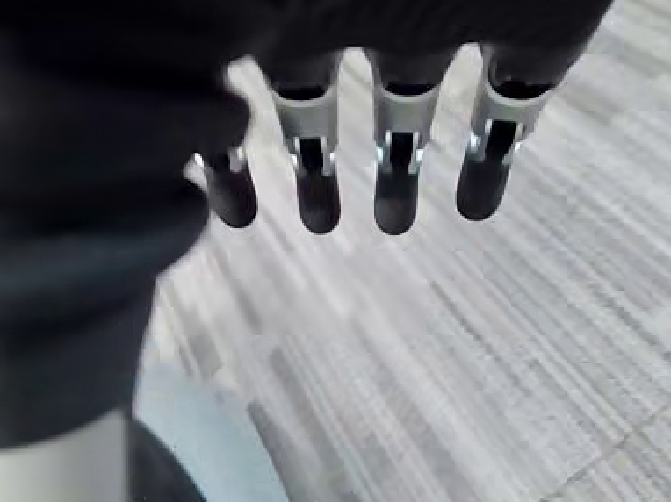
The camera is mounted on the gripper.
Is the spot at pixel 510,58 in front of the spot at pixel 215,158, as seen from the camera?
yep

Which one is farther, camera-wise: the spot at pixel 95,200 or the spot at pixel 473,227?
the spot at pixel 473,227

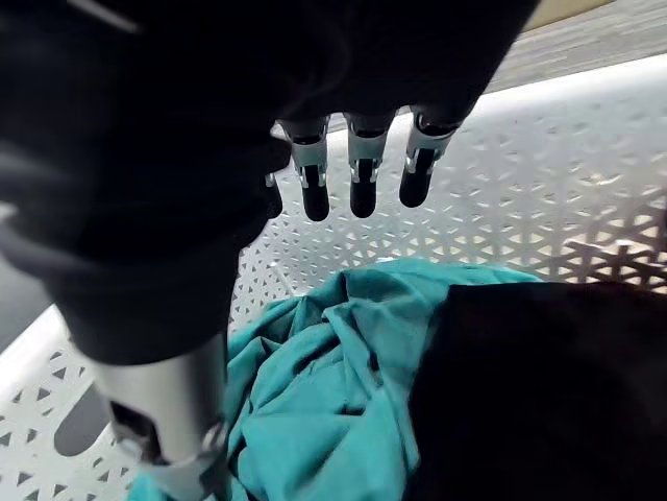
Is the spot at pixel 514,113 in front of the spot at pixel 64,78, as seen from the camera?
nope

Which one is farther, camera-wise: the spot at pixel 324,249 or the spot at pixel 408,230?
the spot at pixel 324,249

